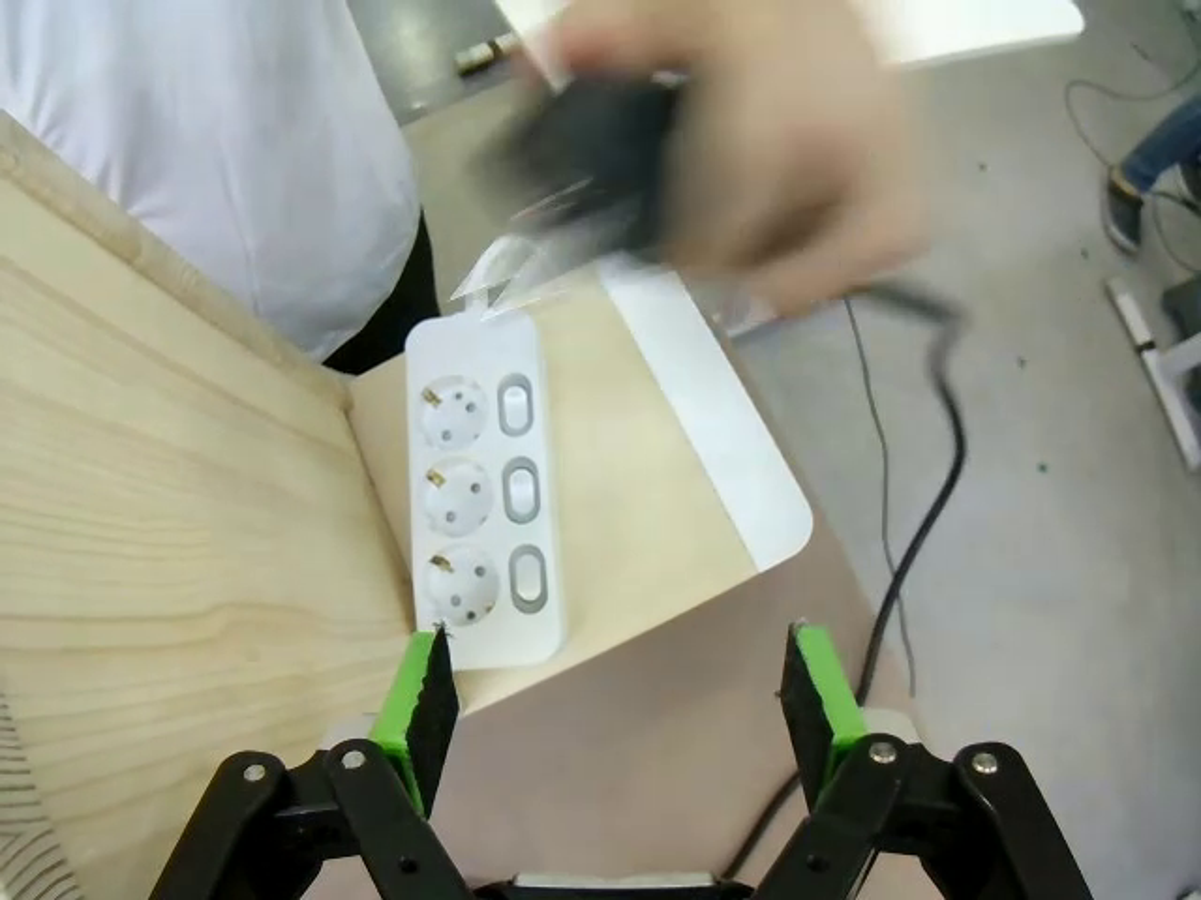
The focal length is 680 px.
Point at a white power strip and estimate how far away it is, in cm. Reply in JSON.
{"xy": [481, 488], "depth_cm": 32.2}
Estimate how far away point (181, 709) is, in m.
0.13
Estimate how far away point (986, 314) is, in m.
1.35
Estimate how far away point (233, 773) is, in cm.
8.5
